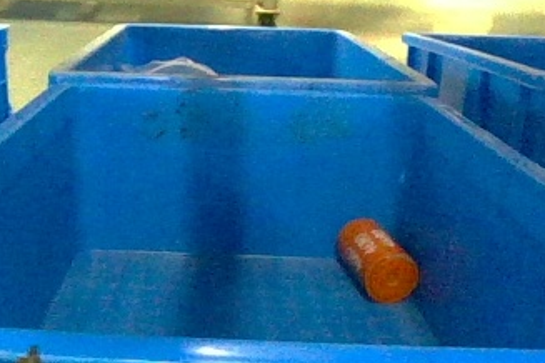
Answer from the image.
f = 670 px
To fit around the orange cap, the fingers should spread 0.05 m.
